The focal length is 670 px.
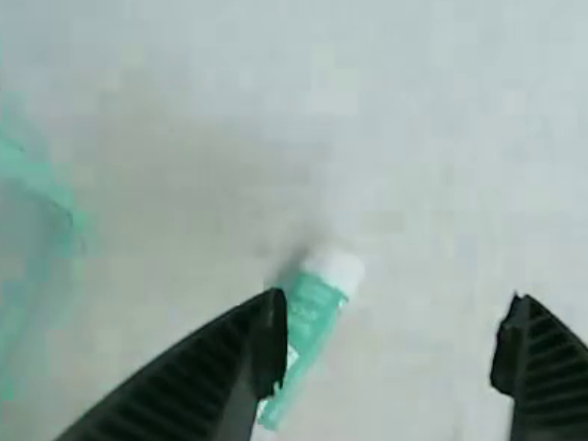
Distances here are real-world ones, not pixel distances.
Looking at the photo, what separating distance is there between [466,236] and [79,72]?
15.2 cm

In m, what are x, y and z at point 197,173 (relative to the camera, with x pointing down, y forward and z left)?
(-0.017, 0.239, 0.034)

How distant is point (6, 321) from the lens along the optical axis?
0.24 meters

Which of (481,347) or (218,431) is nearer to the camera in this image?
(218,431)

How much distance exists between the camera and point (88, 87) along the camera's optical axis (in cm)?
25.0

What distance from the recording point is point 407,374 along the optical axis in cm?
21.8

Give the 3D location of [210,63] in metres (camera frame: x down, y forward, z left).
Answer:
(-0.057, 0.246, 0.030)

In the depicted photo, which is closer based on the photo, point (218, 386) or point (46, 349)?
point (218, 386)

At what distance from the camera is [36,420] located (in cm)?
22.9

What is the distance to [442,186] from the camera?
0.23 m

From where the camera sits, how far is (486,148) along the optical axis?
9.06 inches

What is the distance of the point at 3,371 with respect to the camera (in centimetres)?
23.3

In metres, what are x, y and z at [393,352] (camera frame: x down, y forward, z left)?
(0.043, 0.220, -0.033)

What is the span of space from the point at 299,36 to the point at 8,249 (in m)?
0.13

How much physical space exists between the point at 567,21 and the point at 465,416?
0.468ft

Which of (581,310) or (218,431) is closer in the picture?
(218,431)

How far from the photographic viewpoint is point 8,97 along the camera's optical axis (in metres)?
0.25

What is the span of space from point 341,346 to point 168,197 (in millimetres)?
79

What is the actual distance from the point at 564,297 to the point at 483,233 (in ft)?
0.11

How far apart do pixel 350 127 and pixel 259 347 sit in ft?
0.44

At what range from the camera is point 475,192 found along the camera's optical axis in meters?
0.23
